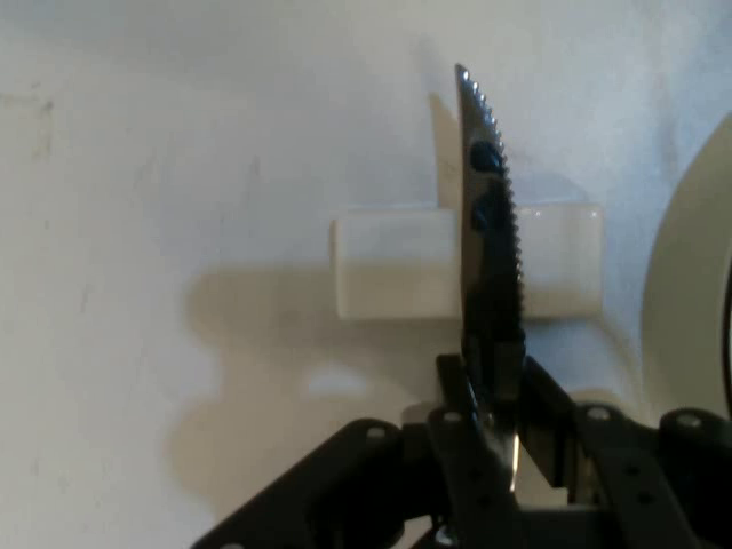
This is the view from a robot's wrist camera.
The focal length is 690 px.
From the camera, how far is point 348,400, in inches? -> Around 9 in.
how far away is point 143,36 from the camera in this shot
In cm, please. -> It's 21 cm away.
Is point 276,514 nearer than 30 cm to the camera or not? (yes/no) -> Yes.
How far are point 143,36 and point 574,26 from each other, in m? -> Close to 0.13 m.
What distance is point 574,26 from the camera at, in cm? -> Roughly 20 cm from the viewpoint.
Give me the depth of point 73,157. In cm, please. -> Approximately 22 cm.
